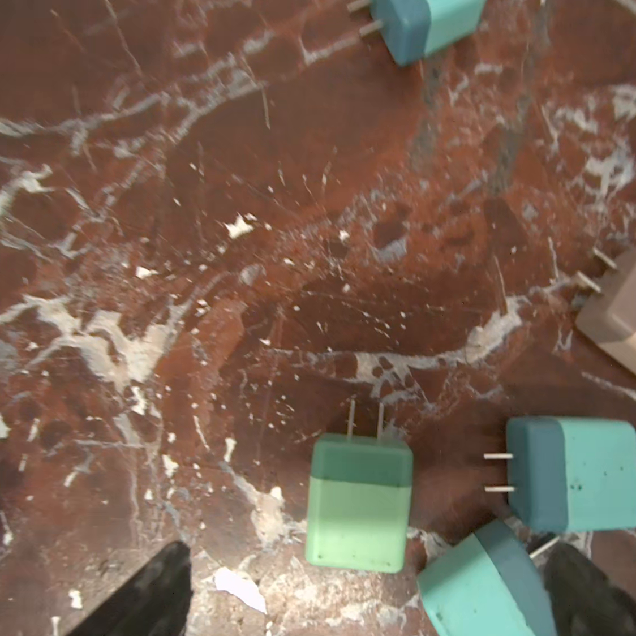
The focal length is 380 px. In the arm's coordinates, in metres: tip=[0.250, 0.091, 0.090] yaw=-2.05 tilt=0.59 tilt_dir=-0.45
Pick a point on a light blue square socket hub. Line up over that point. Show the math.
Light blue square socket hub: pixel (572, 468)
Where the gripper would land: (362, 495)
Gap right in the picture ≈ 0.085 m
Gap up in the picture ≈ 0.010 m
Picture right, in the arm's axes = (cos(yaw), sin(yaw)) = (cos(-2.05), sin(-2.05)) = (-0.461, -0.887)
Picture up, in the arm's axes = (-sin(yaw), cos(yaw)) = (0.887, -0.461)
Move = gap right × picture right + gap up × picture up = 0.085 × (-0.461, -0.887) + 0.010 × (0.887, -0.461) = (-0.030, -0.080) m
Goal = tip + move = (0.250, 0.091) + (-0.030, -0.080) = (0.220, 0.011) m
Length of the move = √((-0.030)² + (-0.080)²) = 0.085 m
Lined up already (within 0.02 m)? 0.085 ≥ 0.02, so no
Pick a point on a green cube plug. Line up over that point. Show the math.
Green cube plug: pixel (361, 468)
Where the gripper would land: (362, 495)
Gap right in the picture ≈ -0.001 m
Gap up in the picture ≈ 0.010 m
Picture right, in the arm's axes = (cos(yaw), sin(yaw)) = (cos(-2.05), sin(-2.05)) = (-0.461, -0.887)
Picture up, in the arm's axes = (-sin(yaw), cos(yaw)) = (0.887, -0.461)
Move = gap right × picture right + gap up × picture up = -0.001 × (-0.461, -0.887) + 0.010 × (0.887, -0.461) = (0.009, -0.004) m
Goal = tip + move = (0.250, 0.091) + (0.009, -0.004) = (0.259, 0.087) m
Length of the move = √(0.009² + (-0.004)²) = 0.010 m
Lined up already (within 0.02 m)? 0.010 < 0.02, so yes
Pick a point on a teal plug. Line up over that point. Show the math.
Teal plug: pixel (421, 26)
Where the gripper would land: (362, 495)
Gap right in the picture ≈ 0.027 m
Gap up in the picture ≈ 0.195 m
Picture right, in the arm's axes = (cos(yaw), sin(yaw)) = (cos(-2.05), sin(-2.05)) = (-0.461, -0.887)
Picture up, in the arm's axes = (-sin(yaw), cos(yaw)) = (0.887, -0.461)
Move = gap right × picture right + gap up × picture up = 0.027 × (-0.461, -0.887) + 0.195 × (0.887, -0.461) = (0.161, -0.114) m
Goal = tip + move = (0.250, 0.091) + (0.161, -0.114) = (0.411, -0.023) m
Length of the move = √(0.161² + (-0.114)²) = 0.197 m
Lined up already (within 0.02 m)? 0.197 ≥ 0.02, so no
